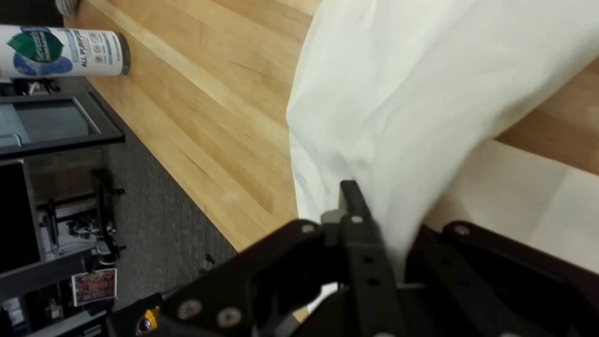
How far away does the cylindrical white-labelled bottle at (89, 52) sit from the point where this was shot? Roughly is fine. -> 0.52 metres
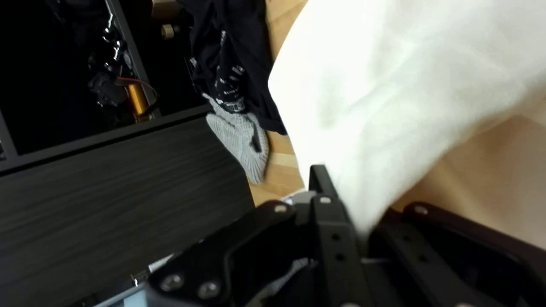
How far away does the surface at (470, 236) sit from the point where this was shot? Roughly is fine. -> 0.10 metres
